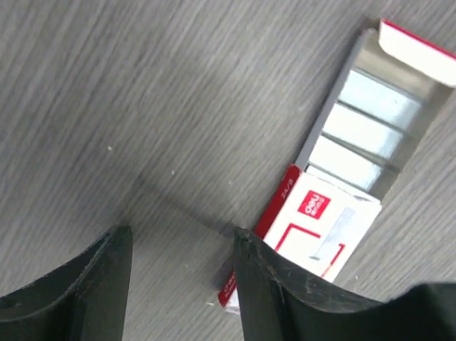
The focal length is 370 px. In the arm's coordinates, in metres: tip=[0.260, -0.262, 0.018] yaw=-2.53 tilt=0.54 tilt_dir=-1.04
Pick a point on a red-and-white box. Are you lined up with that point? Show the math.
Red-and-white box: at (397, 79)
Where the gripper would land: (180, 229)
Offset right in the picture ≈ 0.079 m
Offset up in the picture ≈ 0.062 m
Picture right, in the arm's axes = (cos(yaw), sin(yaw)) = (cos(-2.53), sin(-2.53)) = (-0.819, -0.574)
Picture up, in the arm's axes = (-sin(yaw), cos(yaw)) = (0.574, -0.819)
Move = offset right × picture right + offset up × picture up = 0.079 × (-0.819, -0.574) + 0.062 × (0.574, -0.819) = (-0.029, -0.096) m
New position = tip + move = (0.260, -0.262) + (-0.029, -0.096) = (0.231, -0.358) m
Distance to move = √((-0.029)² + (-0.096)²) = 0.100 m
Lined up (within 0.02 m)? 0.100 ≥ 0.02, so no
